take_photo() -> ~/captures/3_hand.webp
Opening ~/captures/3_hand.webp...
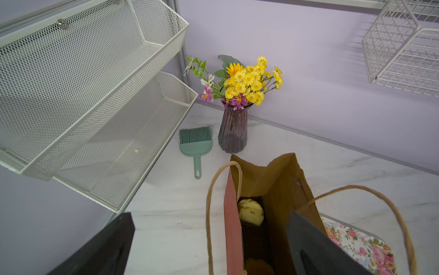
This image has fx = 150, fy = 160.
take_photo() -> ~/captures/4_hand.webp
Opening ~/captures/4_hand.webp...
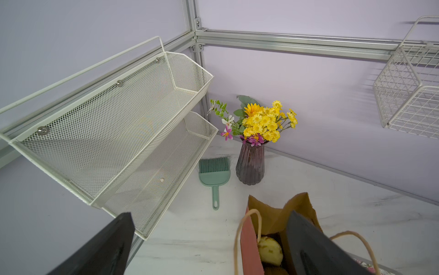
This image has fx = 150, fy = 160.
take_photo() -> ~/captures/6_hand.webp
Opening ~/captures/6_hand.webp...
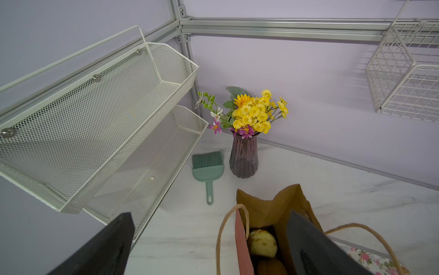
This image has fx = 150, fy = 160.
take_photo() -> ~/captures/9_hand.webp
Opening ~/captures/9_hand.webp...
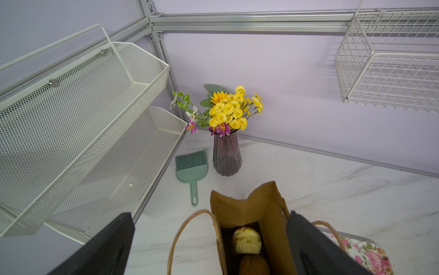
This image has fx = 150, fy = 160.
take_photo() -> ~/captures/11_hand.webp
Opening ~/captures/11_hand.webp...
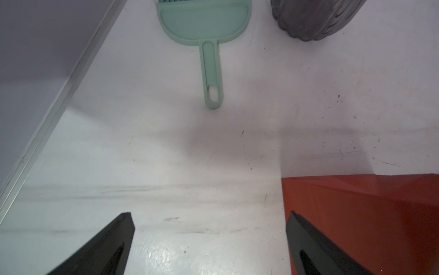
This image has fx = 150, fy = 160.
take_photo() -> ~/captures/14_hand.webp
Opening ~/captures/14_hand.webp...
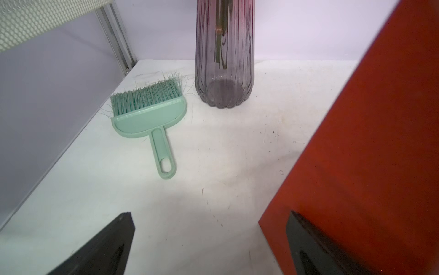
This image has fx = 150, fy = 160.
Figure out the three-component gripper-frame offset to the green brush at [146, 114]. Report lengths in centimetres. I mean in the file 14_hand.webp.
11.5 cm left / 0.1 cm up / 18.3 cm forward
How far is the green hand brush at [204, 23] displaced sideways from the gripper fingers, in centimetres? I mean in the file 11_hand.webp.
1.5 cm left
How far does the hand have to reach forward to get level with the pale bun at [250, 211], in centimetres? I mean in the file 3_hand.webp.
about 18.6 cm
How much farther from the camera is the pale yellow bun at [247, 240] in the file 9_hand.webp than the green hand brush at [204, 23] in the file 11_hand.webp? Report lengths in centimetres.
15.2 cm
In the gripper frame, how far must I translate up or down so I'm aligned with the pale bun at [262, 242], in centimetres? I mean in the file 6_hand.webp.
27.6 cm down
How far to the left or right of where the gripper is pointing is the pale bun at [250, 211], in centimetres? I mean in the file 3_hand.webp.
8.2 cm right
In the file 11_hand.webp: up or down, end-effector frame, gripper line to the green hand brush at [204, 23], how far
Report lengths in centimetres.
11.9 cm up
